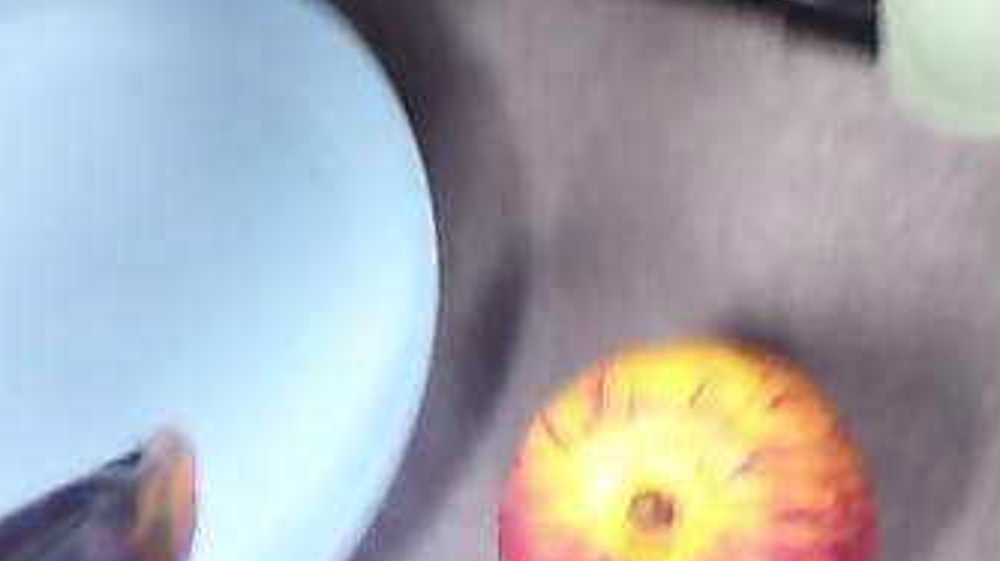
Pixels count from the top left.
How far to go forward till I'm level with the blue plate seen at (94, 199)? approximately 0.208 m
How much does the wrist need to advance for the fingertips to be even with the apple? approximately 0.084 m
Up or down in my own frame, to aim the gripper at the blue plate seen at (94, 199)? down
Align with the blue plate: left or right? left
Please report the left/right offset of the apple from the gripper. 0.004 m to the right
